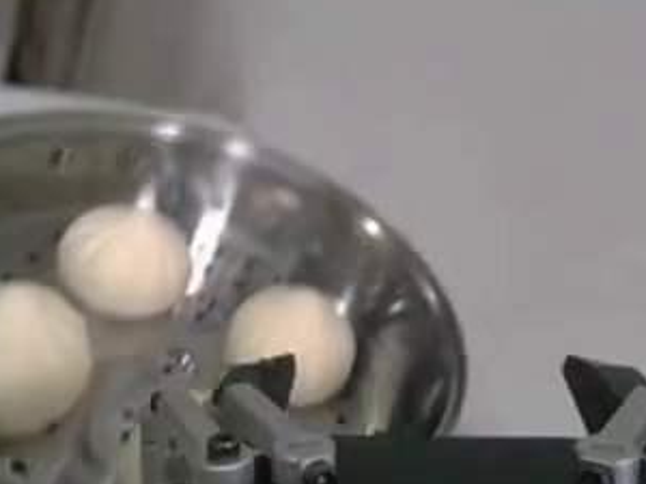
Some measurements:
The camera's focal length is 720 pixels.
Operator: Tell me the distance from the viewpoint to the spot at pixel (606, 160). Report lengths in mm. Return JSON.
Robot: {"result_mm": 512}
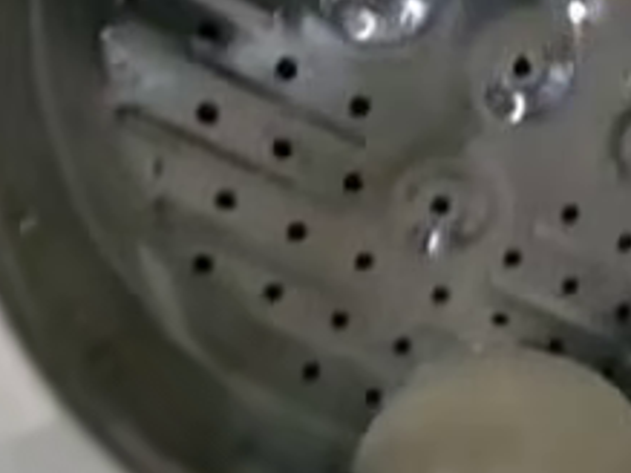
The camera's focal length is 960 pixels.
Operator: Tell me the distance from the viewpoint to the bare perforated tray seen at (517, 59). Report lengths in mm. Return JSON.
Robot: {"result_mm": 293}
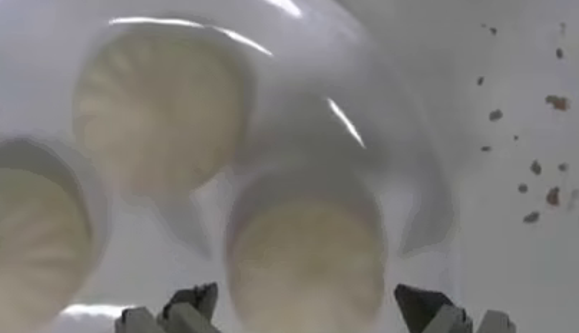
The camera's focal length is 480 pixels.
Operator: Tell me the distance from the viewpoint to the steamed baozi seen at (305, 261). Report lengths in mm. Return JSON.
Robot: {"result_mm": 253}
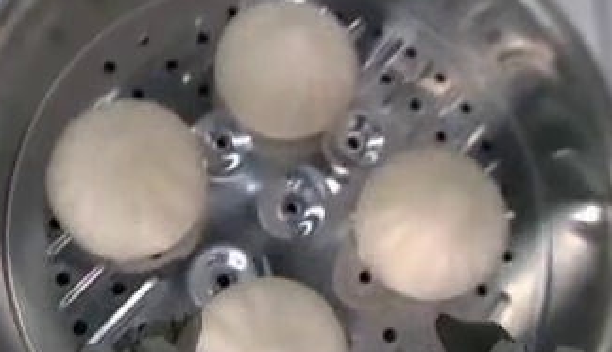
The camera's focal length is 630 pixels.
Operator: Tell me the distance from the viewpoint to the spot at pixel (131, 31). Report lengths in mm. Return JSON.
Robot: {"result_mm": 342}
